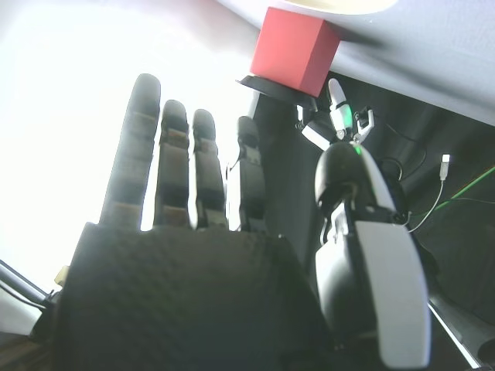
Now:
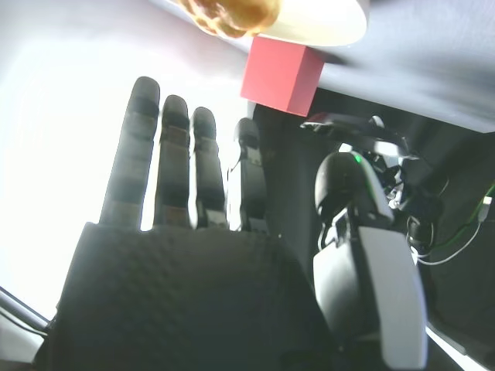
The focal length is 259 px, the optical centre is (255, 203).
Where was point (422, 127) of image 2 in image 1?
[431, 118]
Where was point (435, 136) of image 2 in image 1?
[446, 127]
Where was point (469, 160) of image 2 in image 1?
[480, 154]
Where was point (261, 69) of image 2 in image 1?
[273, 43]
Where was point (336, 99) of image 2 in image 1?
[346, 83]
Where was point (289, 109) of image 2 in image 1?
[301, 87]
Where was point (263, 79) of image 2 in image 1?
[275, 55]
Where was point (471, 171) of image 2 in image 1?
[480, 165]
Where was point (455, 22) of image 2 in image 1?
out of view
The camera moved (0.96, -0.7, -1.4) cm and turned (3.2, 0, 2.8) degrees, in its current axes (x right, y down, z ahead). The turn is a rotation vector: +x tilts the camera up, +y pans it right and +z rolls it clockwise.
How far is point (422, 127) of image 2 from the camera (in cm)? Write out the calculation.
Match in image 1: (431, 118)
Lens distortion: small
With the camera's turn undone = (431, 118) rotated by (-3.2, 0, -2.8) degrees = (424, 125)
Disparity in x = 424 - 422 = 2 px, too small to triangulate
Depth by eye ≈ 93.3 cm
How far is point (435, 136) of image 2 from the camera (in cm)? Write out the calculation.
Match in image 1: (446, 127)
Lens distortion: small
With the camera's turn undone = (446, 127) rotated by (-3.2, 0, -2.8) degrees = (439, 133)
Disparity in x = 439 - 435 = 4 px, too small to triangulate
Depth by eye ≈ 91.6 cm
